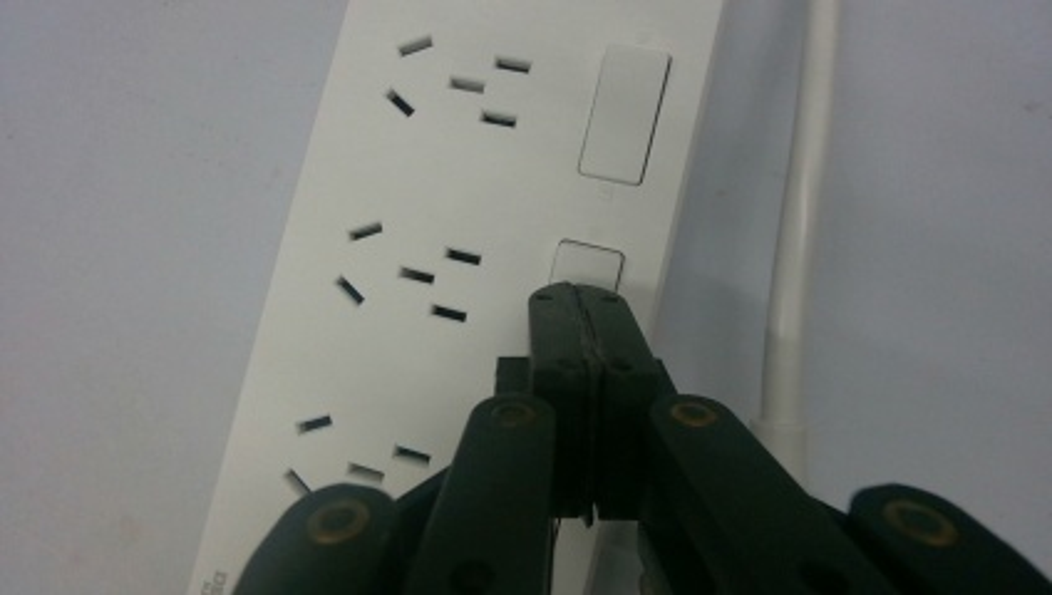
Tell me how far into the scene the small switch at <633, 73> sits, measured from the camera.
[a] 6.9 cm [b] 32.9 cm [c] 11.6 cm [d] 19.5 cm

c

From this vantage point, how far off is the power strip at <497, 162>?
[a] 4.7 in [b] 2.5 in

a

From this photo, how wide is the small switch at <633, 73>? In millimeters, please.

13 mm.

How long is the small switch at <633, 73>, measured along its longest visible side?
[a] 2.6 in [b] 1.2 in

b

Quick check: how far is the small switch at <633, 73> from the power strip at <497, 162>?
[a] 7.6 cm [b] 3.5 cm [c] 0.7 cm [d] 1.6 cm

b

